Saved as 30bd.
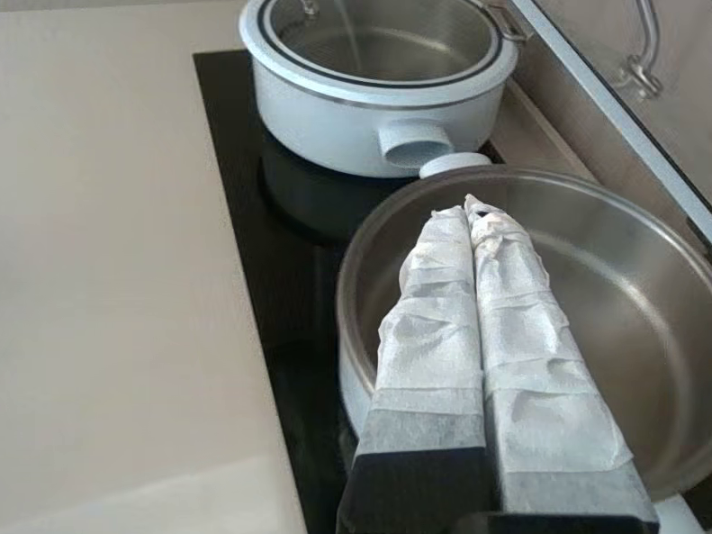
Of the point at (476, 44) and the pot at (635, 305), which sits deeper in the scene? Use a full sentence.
Comparing the point at (476, 44) with the pot at (635, 305), the object at greater depth is the point at (476, 44).
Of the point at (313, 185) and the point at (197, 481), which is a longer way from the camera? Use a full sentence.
Comparing how far the point at (313, 185) and the point at (197, 481) are from the camera, the farther is the point at (313, 185).
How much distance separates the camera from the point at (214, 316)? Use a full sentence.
The z-distance from the camera to the point at (214, 316) is 56.6 cm.
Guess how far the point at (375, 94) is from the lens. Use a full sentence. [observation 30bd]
From the lens, the point at (375, 94) is about 60.9 cm away.
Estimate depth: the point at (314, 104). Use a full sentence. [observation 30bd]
The range from the camera to the point at (314, 104) is 64.7 cm.
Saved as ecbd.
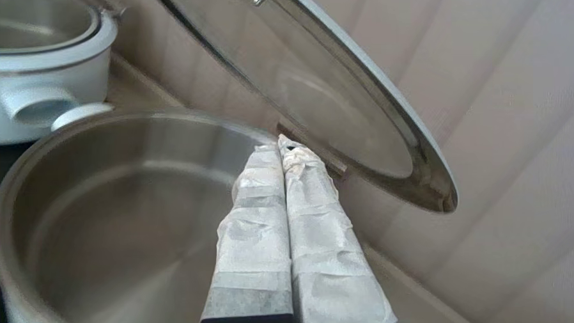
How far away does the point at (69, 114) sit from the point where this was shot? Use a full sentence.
The depth of the point at (69, 114) is 44.4 cm.
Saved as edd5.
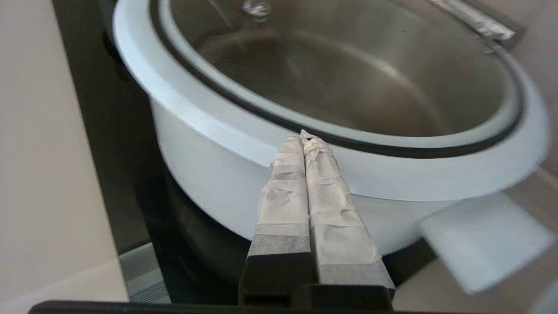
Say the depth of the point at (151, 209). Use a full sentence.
From where the picture was taken, the point at (151, 209) is about 22.6 cm away.
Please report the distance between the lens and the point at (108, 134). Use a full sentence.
Looking through the camera, the point at (108, 134) is about 26.9 cm away.
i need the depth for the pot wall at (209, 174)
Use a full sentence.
As far as I can tell, the pot wall at (209, 174) is 18.2 cm from the camera.
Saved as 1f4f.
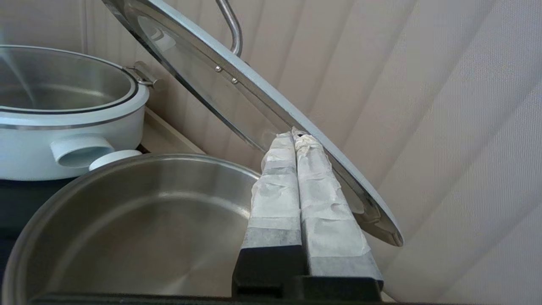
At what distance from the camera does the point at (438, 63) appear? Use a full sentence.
The z-distance from the camera to the point at (438, 63) is 32.8 cm.
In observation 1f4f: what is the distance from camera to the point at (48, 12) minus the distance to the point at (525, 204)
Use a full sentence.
The depth gap between the point at (525, 204) and the farther point at (48, 12) is 45.1 cm.
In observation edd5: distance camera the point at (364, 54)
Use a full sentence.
The point at (364, 54) sits 37.8 cm from the camera.
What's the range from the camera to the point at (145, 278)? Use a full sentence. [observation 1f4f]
As far as I can tell, the point at (145, 278) is 35.2 cm from the camera.
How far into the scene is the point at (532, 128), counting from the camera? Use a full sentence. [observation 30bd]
From where the picture was taken, the point at (532, 128) is about 76.9 cm away.
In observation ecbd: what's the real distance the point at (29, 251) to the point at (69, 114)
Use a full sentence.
distance from the point at (29, 251) to the point at (69, 114) is roughly 16.6 cm
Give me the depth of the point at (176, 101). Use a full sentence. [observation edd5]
The distance from the camera to the point at (176, 101) comes out to 14.4 cm.
